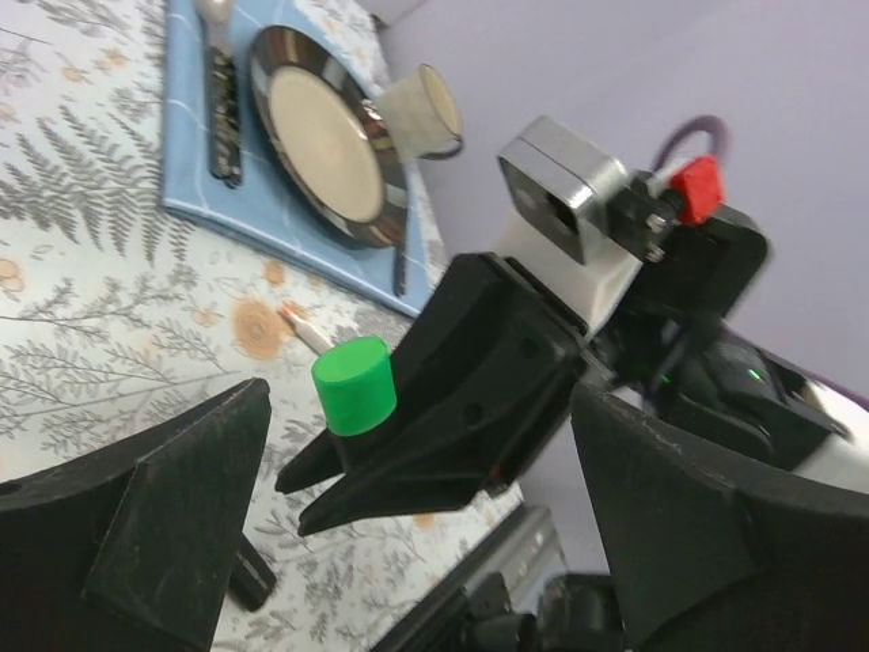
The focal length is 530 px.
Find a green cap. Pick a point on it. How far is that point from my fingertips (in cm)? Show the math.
Where the fingertips would meet: pixel (419, 395), depth ~ 14.9 cm
Green cap: pixel (355, 383), depth ~ 16.7 cm
Ahead = object depth - fingertip depth = 16.7 - 14.9 = 1.8 cm
Right of the fingertips ~ -2.0 cm
Down from the fingertips ~ -0.1 cm
Total distance = sqrt(ahead**2 + right**2 + down**2) = sqrt(1.8**2 + (-2.0)**2 + (-0.1)**2) = 2.7 cm
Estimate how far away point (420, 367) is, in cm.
21.6
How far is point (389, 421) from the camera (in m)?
0.20
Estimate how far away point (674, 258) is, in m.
0.24
